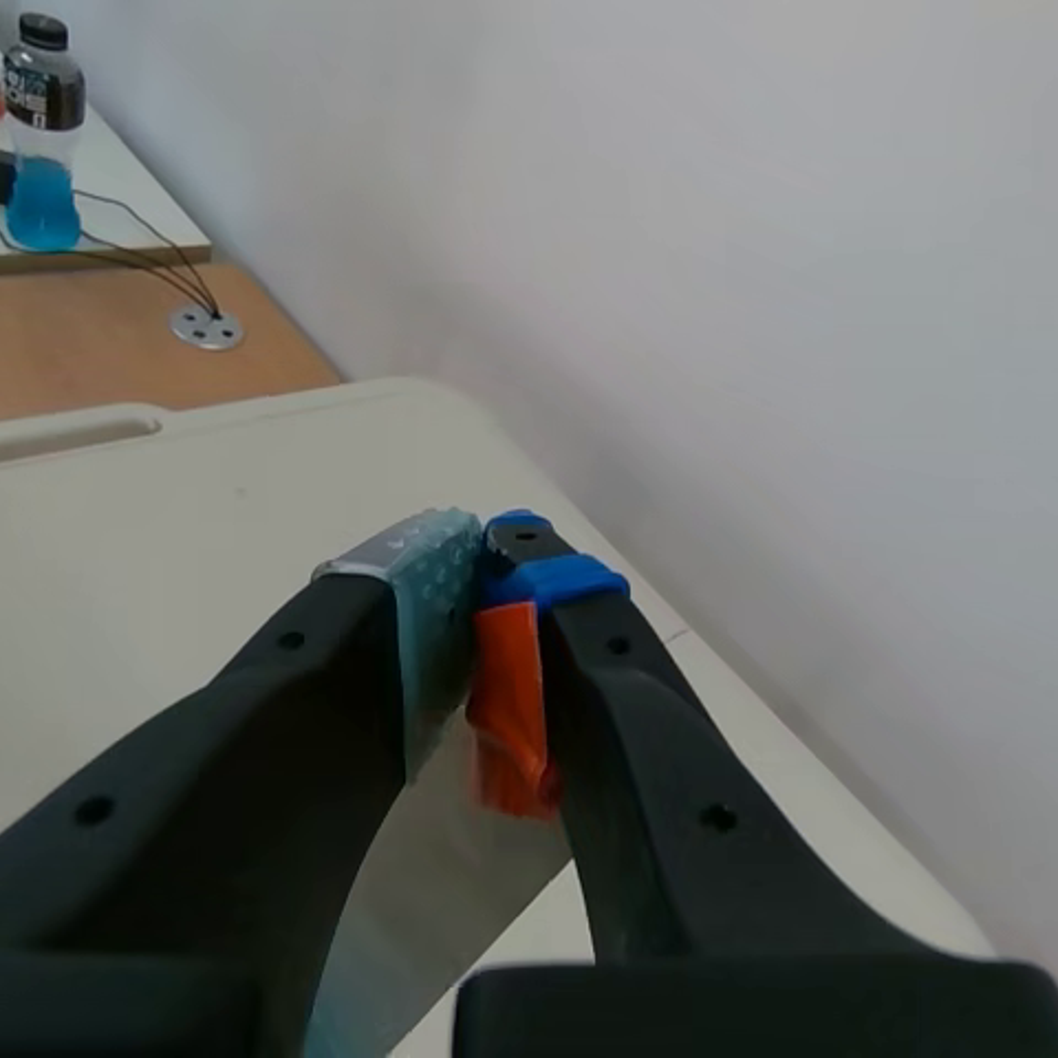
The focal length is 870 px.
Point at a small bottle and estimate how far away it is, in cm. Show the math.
Location: (45, 82)
Opposite edges: (9, 132), (78, 132)
Apparent size = 78 - 9 = 69 px
Real size ≈ 6.5 cm
Distance from the camera = focal length * real size / apparent size = 870 * 6.5 / 69 = 82.0 cm
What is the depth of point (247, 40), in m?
0.905
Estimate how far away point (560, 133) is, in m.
0.674
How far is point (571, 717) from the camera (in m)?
0.094
